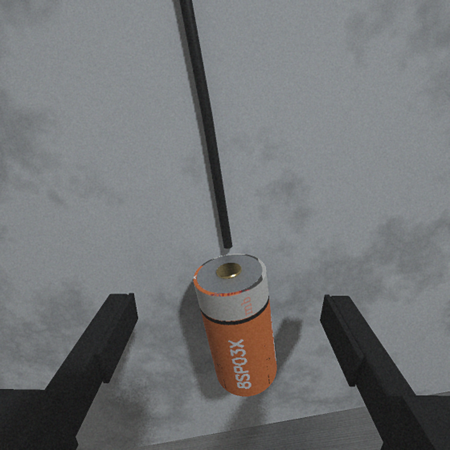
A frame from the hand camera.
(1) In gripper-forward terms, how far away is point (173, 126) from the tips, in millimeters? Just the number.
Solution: 19
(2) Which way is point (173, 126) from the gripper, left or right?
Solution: left
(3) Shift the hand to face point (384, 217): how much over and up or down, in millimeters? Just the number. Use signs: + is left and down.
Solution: (-75, -37)
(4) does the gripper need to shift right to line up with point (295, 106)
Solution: Yes
